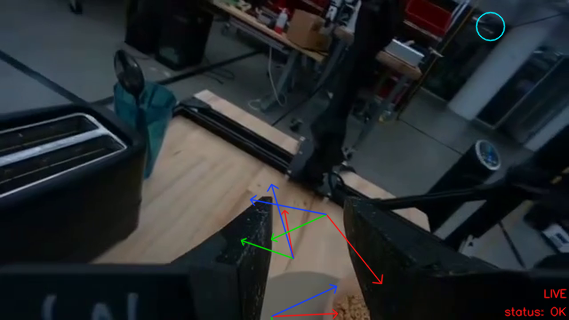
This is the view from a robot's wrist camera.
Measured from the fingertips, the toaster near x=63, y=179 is 276 mm away.
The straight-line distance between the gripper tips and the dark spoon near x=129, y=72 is 441 mm.
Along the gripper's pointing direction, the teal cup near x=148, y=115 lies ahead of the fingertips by 373 mm.
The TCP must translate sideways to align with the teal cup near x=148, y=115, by 240 mm to the left.
